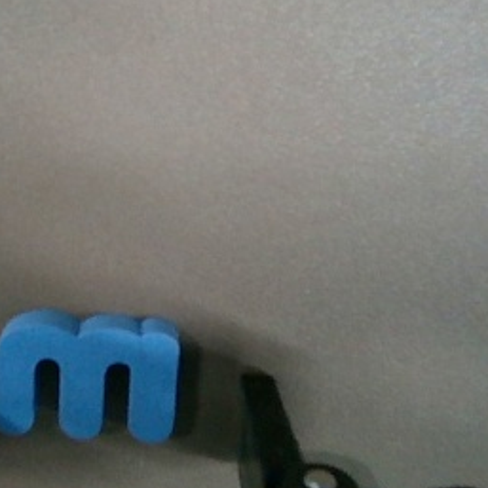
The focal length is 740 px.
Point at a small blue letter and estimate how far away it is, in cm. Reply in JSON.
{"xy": [101, 342], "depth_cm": 13.9}
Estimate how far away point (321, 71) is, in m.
0.138
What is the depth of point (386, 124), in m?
0.140
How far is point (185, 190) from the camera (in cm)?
14.2
